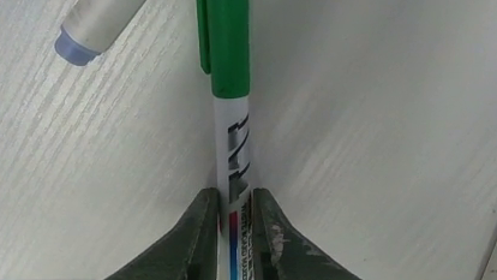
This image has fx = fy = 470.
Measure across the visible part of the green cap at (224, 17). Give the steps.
True size ≈ 1.4 cm
Endpoints: (198, 19), (248, 17)
Apparent size = √((248 − 198)² + (19 − 17)²) = 50 px
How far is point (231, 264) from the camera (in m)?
0.15
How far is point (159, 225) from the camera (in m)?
0.15
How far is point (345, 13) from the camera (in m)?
0.13
